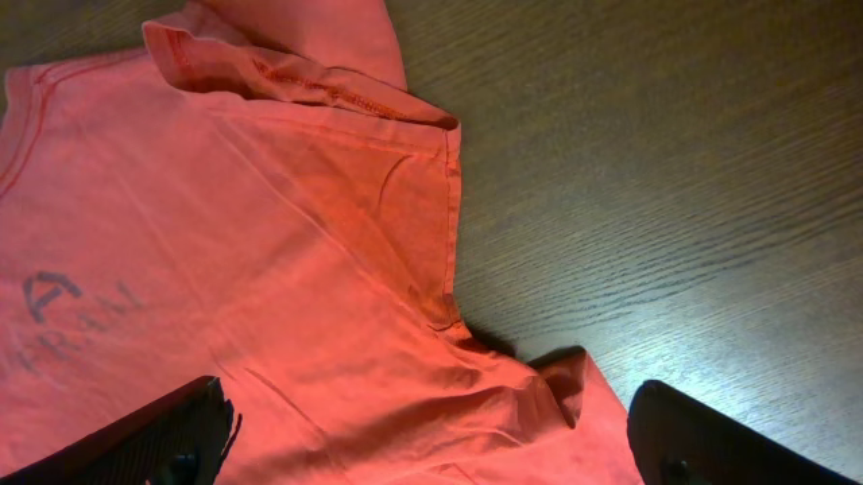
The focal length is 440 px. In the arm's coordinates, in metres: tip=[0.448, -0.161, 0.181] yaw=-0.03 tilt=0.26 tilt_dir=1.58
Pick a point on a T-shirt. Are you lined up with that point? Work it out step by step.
T-shirt: at (232, 173)
Spot straight below the gripper: (431, 245)
Offset right in the image ≈ -0.124 m
Offset up in the image ≈ 0.044 m
Image right, in the arm's axes = (cos(yaw), sin(yaw)) = (cos(-0.03), sin(-0.03)) = (1.000, -0.030)
Image up, in the arm's axes = (-sin(yaw), cos(yaw)) = (0.030, 1.000)
Move = offset right · image right + offset up · image up = -0.124 · (1.000, -0.030) + 0.044 · (0.030, 1.000) = (-0.123, 0.048) m
Target = tip + move = (0.448, -0.161) + (-0.123, 0.048) = (0.325, -0.113) m
Length of the move = √((-0.123)² + 0.048²) = 0.132 m
Lined up (within 0.02 m)? 0.132 ≥ 0.02, so no
